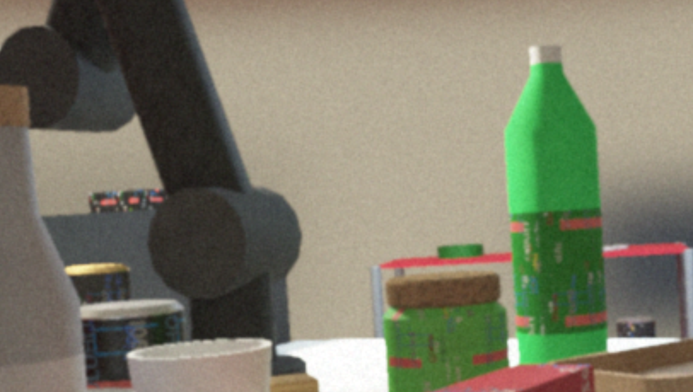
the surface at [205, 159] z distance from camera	43 inches
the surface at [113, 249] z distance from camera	53 inches
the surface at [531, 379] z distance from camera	21 inches
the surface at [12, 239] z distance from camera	21 inches
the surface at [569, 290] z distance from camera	44 inches
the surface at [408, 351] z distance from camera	25 inches
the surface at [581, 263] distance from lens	44 inches
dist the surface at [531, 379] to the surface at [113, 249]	35 inches
